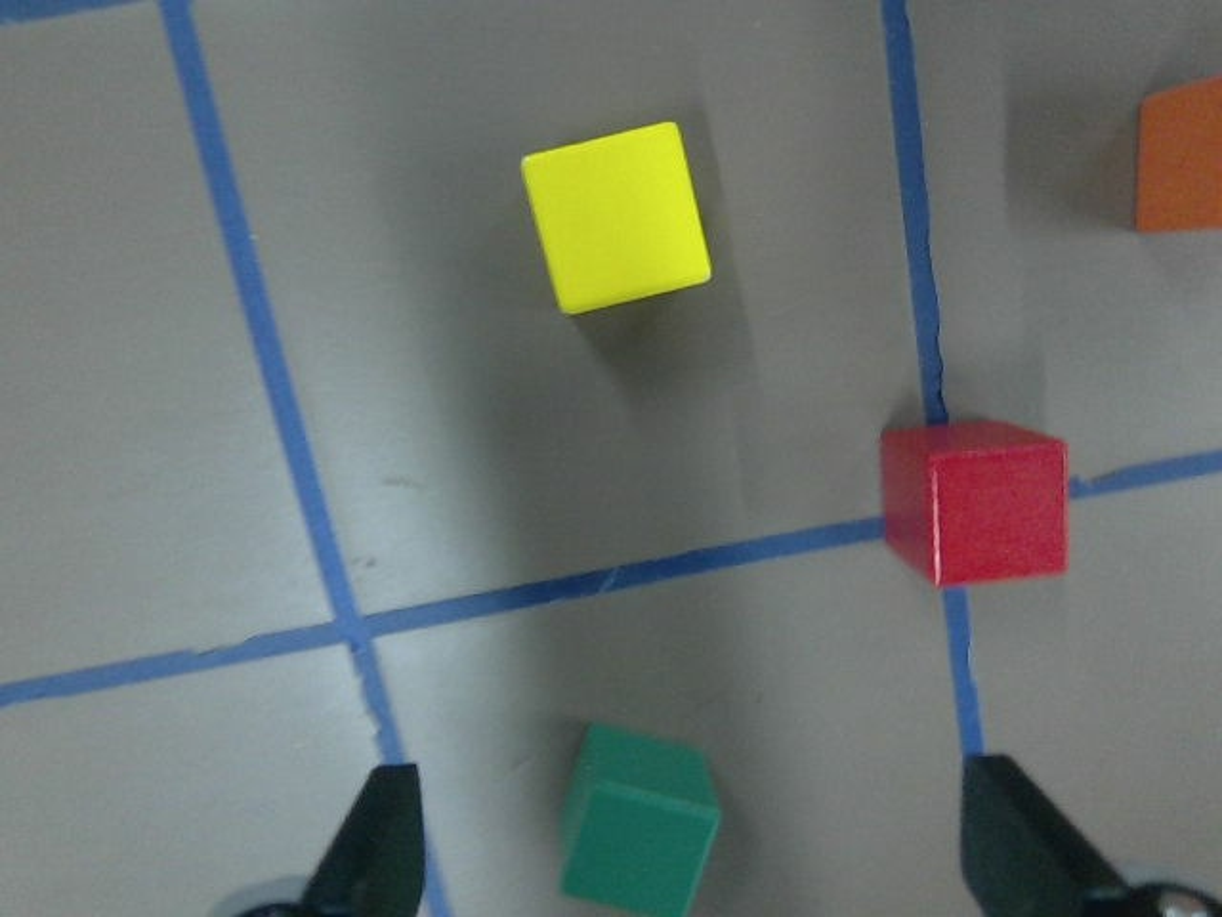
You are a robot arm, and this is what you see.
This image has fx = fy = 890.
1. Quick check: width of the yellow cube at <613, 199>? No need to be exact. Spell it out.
Forty-eight millimetres.
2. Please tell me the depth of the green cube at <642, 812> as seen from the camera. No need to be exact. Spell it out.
Three hundred twenty-five millimetres.
